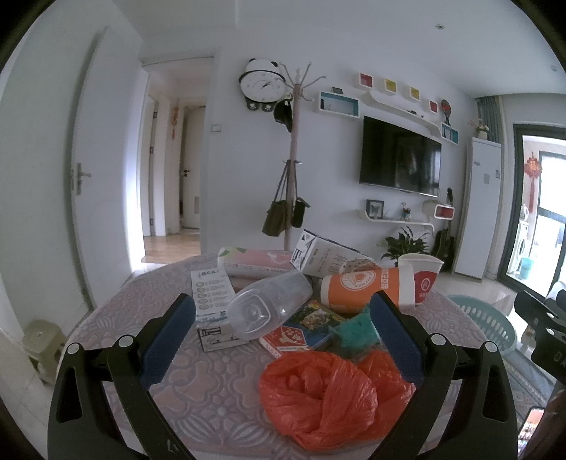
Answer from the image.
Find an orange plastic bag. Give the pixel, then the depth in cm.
(318, 393), 12.9 cm
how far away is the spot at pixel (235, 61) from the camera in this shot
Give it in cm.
136.5
